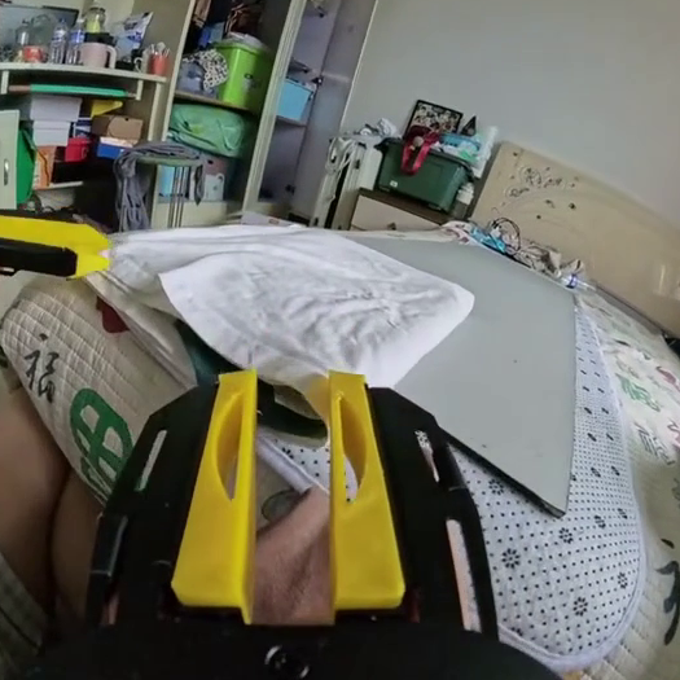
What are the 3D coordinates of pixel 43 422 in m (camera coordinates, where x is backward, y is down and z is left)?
(-0.354, 0.094, 0.367)

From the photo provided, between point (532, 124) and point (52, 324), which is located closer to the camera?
point (52, 324)

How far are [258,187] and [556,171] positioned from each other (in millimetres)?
1999

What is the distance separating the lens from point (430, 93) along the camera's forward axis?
2.291 m

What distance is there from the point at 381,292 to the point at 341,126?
106.83 inches

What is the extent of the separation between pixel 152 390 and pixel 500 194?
2501mm

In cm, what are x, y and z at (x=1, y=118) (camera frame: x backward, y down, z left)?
(-106.3, -109.8, 147.1)

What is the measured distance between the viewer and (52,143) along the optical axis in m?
1.513

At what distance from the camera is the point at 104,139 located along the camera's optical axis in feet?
5.344

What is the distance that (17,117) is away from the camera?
1131mm

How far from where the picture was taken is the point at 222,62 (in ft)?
6.345

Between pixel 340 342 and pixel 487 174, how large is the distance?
8.231 ft

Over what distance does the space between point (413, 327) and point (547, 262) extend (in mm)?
1859

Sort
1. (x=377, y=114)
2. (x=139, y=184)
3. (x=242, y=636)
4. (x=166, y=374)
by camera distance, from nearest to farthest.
(x=242, y=636)
(x=166, y=374)
(x=139, y=184)
(x=377, y=114)

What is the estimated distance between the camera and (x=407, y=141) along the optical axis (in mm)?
2192

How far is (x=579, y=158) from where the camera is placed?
6.514 ft

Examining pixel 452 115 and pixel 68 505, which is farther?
pixel 452 115

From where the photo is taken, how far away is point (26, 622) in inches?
9.93

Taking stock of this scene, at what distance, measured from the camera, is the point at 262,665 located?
3.9cm

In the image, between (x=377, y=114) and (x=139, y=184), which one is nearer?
(x=139, y=184)

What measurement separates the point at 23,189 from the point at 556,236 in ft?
10.155

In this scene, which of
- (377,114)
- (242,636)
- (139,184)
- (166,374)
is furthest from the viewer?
(377,114)

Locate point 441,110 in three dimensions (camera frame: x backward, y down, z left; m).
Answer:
(-2.300, -1.593, -0.734)
